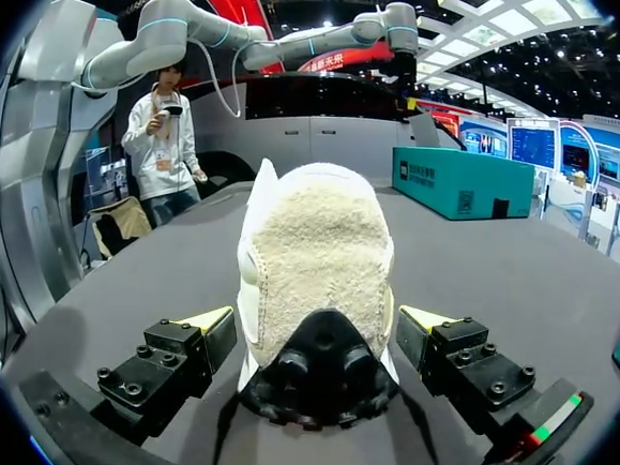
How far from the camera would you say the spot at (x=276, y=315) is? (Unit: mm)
69 millimetres.
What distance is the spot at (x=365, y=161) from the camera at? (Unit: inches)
98.2 inches.
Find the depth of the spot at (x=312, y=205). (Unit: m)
0.064 metres.
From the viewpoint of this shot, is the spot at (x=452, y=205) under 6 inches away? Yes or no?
No.
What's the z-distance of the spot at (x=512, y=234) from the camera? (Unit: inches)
11.9 inches.
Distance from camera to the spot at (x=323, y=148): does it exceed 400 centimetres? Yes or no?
No.
